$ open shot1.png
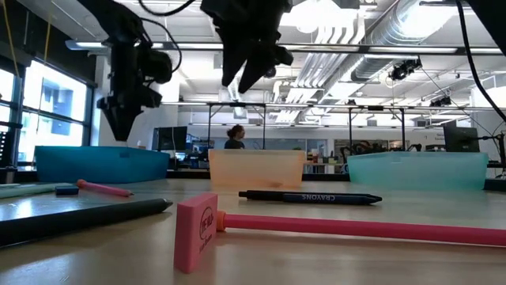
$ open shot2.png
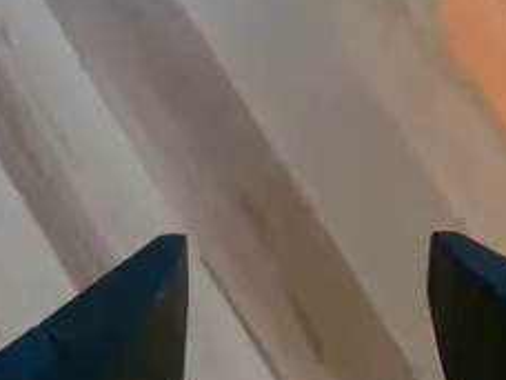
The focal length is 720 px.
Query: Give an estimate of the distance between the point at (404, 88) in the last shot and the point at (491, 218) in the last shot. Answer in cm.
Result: 5.8
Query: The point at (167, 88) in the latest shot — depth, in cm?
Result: 26.9
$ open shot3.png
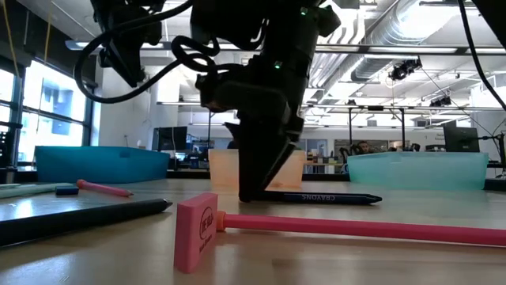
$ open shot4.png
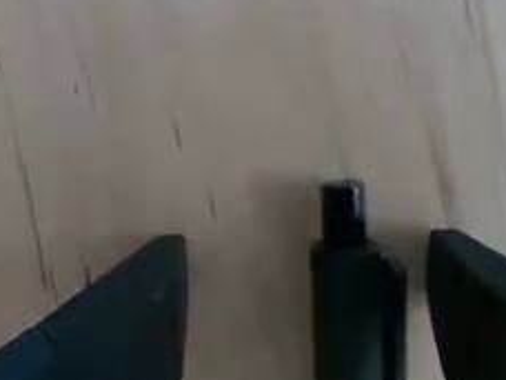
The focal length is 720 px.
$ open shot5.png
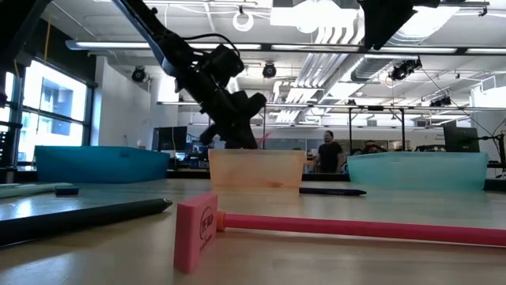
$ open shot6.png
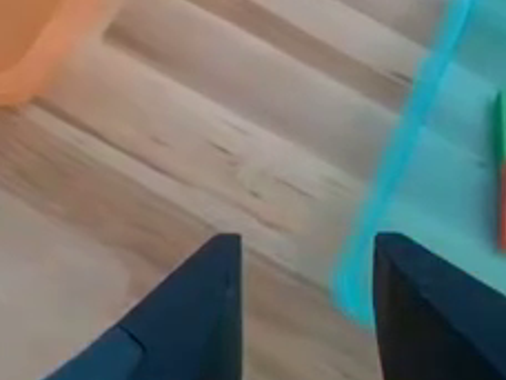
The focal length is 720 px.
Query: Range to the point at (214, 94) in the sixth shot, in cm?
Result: 37.5
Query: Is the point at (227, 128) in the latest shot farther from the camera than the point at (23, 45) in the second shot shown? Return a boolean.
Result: True
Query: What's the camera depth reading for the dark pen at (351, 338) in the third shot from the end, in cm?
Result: 9.2
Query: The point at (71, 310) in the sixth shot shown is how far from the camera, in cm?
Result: 34.0
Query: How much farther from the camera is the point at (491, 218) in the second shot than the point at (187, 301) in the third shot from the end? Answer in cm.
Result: 17.0
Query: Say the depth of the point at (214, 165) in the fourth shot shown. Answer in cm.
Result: 9.3
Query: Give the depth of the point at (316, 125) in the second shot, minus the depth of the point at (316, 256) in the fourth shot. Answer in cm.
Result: 17.5
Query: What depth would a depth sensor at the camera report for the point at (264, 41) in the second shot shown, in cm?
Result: 27.0
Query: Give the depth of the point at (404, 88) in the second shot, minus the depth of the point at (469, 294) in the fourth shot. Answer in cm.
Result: 18.0
